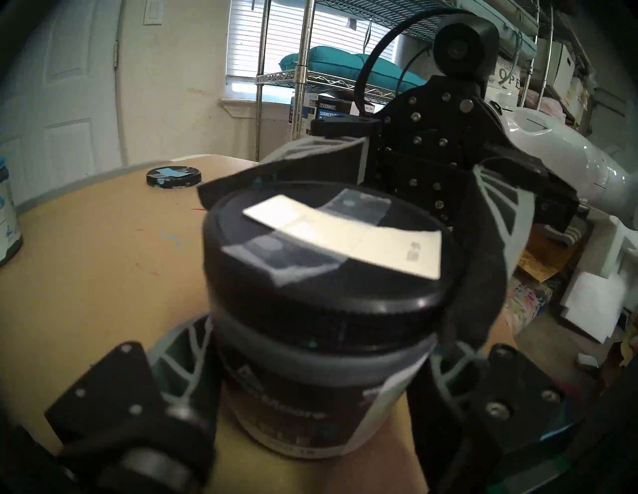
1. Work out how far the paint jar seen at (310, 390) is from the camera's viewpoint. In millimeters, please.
Approximately 55mm.
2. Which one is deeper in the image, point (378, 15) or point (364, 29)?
Point (364, 29).
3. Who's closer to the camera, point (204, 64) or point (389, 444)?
Point (389, 444).
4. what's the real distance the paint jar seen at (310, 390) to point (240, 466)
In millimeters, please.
Approximately 54mm.
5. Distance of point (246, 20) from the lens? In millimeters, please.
Approximately 844mm.
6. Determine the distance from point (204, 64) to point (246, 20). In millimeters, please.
Approximately 277mm.
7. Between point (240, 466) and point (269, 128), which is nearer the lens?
Point (240, 466).
